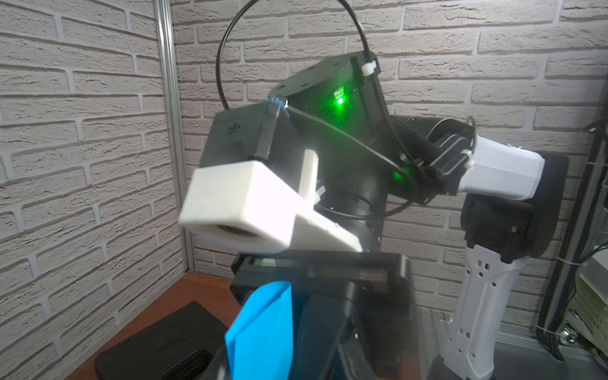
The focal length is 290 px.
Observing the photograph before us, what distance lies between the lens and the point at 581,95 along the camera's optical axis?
1.969 feet

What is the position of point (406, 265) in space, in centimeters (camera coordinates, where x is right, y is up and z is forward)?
(5.2, -3.6, 15.0)

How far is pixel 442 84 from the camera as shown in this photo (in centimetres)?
65.1

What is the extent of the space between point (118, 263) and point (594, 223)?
109.4 centimetres

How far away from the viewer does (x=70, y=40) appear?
570 millimetres

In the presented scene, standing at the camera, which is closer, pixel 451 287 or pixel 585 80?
pixel 585 80

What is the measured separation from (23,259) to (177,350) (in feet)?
1.092

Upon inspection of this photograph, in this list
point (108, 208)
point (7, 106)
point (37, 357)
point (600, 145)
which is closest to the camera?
point (7, 106)

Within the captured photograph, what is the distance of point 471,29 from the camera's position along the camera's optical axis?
0.612 metres

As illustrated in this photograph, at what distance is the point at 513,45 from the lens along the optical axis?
23.73 inches

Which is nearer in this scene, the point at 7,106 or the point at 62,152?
the point at 7,106

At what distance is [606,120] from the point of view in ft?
1.472

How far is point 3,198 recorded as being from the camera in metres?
0.481

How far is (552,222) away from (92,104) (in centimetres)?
86.2

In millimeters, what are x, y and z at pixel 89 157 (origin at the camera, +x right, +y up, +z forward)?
(-489, 70, 628)

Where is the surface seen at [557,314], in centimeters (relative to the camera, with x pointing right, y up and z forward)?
(58.5, -26.9, 69.5)

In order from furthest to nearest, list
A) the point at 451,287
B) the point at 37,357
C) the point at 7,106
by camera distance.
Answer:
the point at 451,287
the point at 37,357
the point at 7,106

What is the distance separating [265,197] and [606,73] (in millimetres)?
790

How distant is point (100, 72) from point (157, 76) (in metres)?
0.179

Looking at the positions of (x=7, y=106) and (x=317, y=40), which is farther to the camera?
(x=317, y=40)

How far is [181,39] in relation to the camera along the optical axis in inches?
31.66

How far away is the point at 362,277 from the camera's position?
0.149m

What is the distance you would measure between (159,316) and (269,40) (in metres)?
0.741
